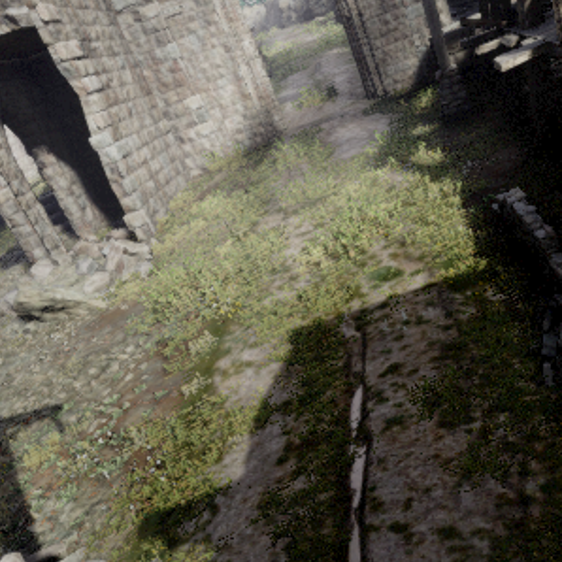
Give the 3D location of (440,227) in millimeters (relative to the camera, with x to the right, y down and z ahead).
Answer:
(2735, -901, 9992)

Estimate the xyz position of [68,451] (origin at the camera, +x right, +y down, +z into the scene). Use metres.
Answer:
(-2.97, 2.46, 8.98)

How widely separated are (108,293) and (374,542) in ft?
32.6

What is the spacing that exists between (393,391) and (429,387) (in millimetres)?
479

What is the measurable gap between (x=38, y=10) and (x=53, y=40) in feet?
2.25

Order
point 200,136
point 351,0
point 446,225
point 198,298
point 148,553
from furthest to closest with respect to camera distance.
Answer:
1. point 200,136
2. point 351,0
3. point 198,298
4. point 446,225
5. point 148,553

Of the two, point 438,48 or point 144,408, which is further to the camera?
point 438,48

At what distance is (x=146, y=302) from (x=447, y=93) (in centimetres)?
901

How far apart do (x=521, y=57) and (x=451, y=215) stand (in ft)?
8.95

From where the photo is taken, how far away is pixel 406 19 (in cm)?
1899

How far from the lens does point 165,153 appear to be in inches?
758

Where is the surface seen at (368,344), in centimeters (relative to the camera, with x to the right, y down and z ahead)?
(121, 86, 799)

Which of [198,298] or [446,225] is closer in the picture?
[446,225]

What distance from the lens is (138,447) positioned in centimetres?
826

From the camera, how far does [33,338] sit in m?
13.8

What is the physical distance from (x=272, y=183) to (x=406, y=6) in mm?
7889

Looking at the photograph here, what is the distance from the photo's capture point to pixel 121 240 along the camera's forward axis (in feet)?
51.2

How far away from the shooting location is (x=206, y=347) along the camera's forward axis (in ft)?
32.2

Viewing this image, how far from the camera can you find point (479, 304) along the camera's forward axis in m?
7.75

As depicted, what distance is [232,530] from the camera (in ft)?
19.8

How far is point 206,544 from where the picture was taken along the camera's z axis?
6037 mm

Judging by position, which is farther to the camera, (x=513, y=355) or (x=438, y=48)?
(x=438, y=48)

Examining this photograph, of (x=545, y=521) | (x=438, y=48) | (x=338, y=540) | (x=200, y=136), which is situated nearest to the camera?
(x=545, y=521)
